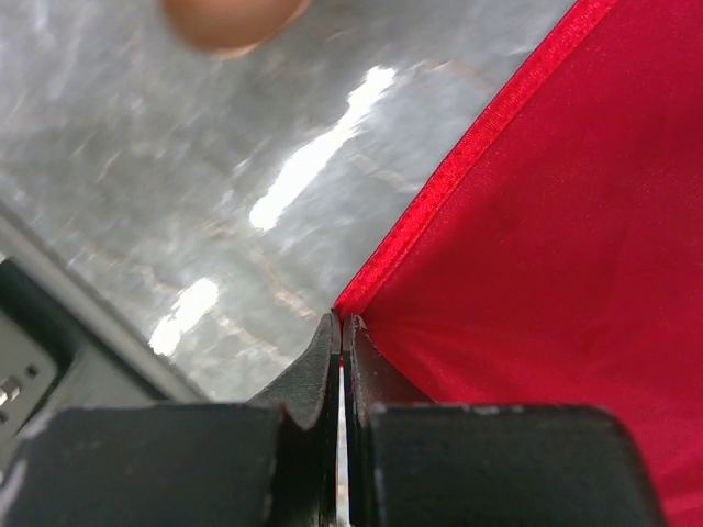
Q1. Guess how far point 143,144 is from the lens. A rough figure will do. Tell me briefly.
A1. Relative to the camera, point 143,144 sits at a depth of 15 cm.

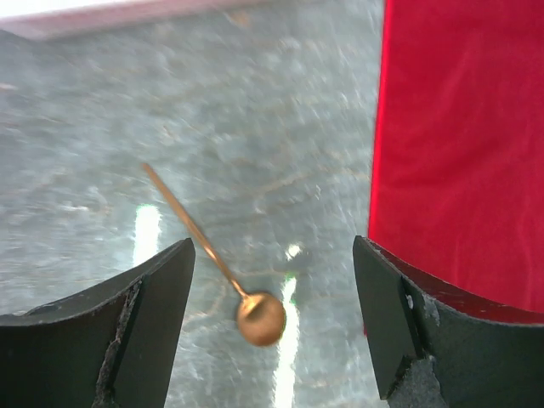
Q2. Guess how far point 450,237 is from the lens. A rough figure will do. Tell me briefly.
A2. Relative to the camera, point 450,237 sits at a depth of 40 cm.

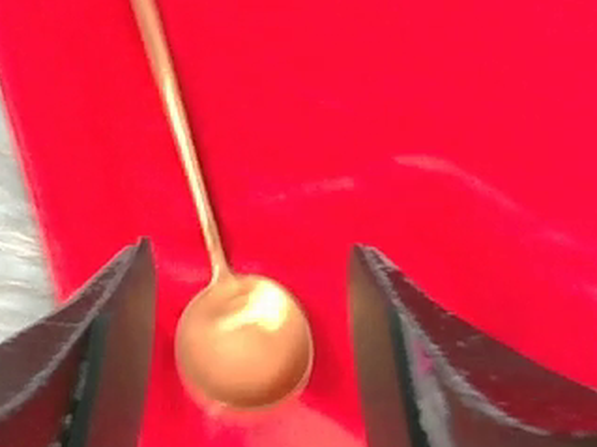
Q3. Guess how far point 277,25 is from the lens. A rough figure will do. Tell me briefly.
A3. Relative to the camera, point 277,25 sits at a depth of 28 cm.

